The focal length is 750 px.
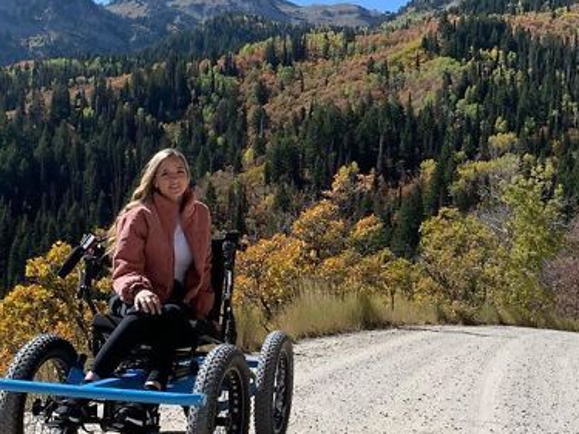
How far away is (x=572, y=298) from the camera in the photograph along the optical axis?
35.8 meters

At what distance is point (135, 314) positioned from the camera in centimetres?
385

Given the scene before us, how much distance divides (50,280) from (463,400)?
14.6m

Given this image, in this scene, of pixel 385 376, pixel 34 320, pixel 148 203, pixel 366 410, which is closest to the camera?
pixel 148 203

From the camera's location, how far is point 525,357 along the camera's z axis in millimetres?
9858

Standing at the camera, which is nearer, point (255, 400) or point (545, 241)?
point (255, 400)

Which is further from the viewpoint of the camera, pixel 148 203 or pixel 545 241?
pixel 545 241

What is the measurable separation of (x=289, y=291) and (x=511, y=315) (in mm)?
7981

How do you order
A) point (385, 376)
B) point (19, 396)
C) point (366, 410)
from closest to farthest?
point (19, 396) < point (366, 410) < point (385, 376)

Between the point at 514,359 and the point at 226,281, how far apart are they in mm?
6139

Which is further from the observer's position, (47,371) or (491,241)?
(491,241)

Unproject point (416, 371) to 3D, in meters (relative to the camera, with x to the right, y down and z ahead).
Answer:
(1.34, 1.63, 7.93)

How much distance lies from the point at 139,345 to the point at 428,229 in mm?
31880

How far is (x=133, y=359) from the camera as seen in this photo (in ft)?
13.1

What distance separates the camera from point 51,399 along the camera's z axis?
3892 millimetres

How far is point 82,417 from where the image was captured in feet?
12.2

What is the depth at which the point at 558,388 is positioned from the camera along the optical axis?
736 centimetres

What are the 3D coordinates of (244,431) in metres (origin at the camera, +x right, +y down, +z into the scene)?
(-0.22, 1.09, 3.84)

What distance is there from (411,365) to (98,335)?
491 cm

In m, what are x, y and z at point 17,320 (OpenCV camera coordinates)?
(-8.85, 3.38, 24.96)

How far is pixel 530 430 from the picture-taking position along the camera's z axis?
538 cm

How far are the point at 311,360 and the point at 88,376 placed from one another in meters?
5.05

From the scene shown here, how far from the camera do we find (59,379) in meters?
4.25
